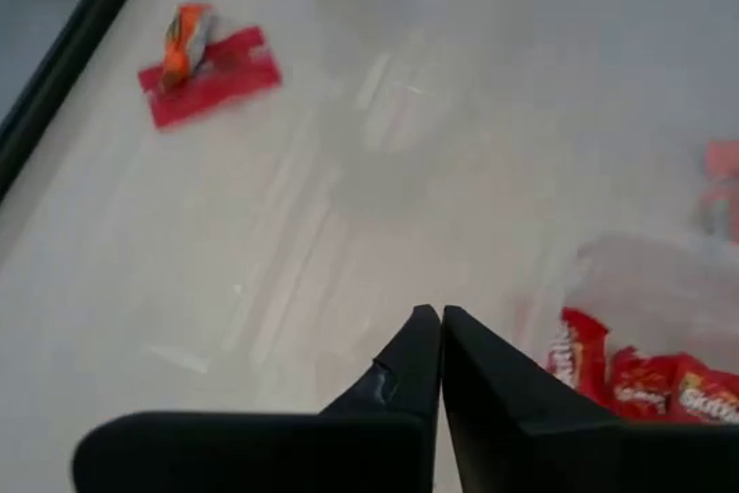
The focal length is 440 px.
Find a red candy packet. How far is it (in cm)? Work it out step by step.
Pixel: (238, 73)
Endpoints: (148, 99), (270, 53)
Size in pixels = √((270 − 148)² + (99 − 53)²) = 130 px
Actual size ≈ 11.0 cm
Distance = focal length × actual size / size in pixels = 440 × 11.0 / 130 = 37.2 cm
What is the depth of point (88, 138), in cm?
36.7
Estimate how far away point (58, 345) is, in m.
0.332
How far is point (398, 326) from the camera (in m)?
0.344
